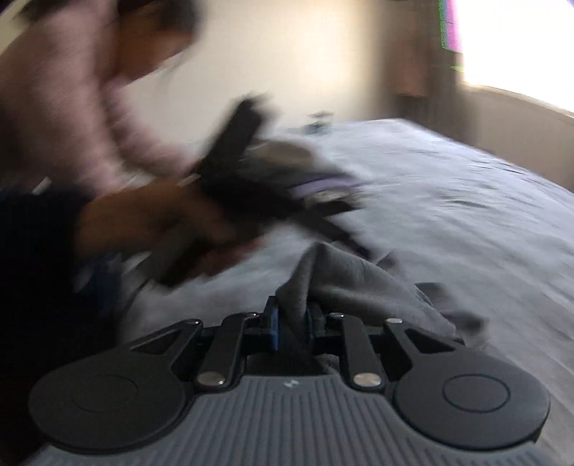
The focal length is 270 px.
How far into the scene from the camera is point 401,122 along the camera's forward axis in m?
1.582

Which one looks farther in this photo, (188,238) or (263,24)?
(263,24)

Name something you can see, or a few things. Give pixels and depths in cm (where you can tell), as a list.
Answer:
- grey garment (358,282)
- bed (466,201): 55.0 cm

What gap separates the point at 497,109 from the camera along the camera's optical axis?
1.565 m

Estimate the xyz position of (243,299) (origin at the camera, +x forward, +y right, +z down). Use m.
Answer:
(0.308, -0.054, 0.073)

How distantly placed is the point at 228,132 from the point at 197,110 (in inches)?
64.19

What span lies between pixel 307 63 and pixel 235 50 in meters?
0.579

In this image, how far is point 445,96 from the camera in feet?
6.133

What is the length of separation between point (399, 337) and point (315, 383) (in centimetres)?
3.2

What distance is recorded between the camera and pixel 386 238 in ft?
1.369

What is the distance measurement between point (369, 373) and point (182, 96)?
1.811 metres

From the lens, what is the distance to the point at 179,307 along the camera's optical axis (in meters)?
0.294

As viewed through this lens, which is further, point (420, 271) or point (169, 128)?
point (169, 128)

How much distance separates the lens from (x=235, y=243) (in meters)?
0.210

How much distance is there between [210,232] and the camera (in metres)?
0.196

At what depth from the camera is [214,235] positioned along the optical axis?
0.198 metres

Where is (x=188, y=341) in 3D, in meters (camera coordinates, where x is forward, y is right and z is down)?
(0.071, -0.030, 0.031)

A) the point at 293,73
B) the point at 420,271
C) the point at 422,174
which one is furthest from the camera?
the point at 293,73
